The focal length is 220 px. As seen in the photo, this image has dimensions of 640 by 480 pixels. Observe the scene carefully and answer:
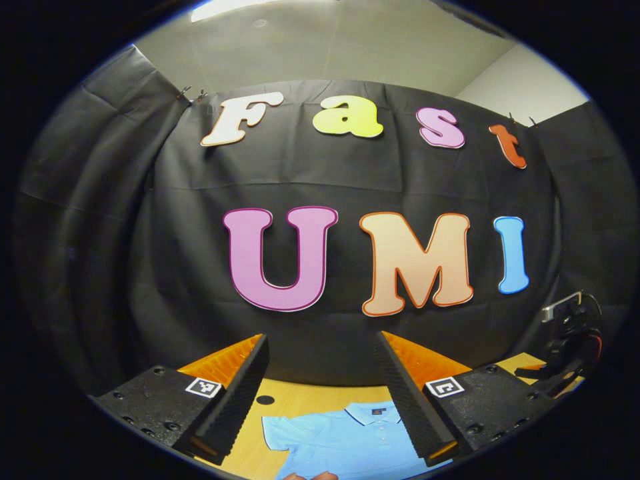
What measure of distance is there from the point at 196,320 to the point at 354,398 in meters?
0.54

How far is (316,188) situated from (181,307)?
22.47 inches

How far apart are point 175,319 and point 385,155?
0.87 m

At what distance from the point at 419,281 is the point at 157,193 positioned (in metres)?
0.86

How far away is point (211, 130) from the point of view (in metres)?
0.62

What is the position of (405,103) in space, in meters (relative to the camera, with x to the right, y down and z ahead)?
(0.319, -0.598, 0.606)

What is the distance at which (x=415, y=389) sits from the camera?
66mm

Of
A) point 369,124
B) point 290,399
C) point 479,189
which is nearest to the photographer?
point 290,399

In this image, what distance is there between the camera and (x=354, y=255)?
501mm

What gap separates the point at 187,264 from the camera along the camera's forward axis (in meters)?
0.53

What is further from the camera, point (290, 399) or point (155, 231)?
point (155, 231)

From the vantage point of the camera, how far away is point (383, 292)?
478mm

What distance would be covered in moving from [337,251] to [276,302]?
8.30 inches

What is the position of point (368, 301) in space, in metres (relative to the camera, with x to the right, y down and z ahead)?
(0.115, 0.166, 0.481)

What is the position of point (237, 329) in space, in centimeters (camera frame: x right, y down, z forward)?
(-23.7, 28.6, 52.2)

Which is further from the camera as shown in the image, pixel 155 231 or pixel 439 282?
pixel 155 231

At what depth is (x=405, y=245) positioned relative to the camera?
49.0 cm

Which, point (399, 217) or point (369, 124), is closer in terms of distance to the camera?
point (399, 217)

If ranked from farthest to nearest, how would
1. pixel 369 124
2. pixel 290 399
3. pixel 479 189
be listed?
pixel 369 124, pixel 479 189, pixel 290 399

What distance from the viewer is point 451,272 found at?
463 mm

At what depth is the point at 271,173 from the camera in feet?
1.84

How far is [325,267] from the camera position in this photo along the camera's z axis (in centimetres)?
50.0

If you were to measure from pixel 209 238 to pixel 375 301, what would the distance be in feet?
1.56
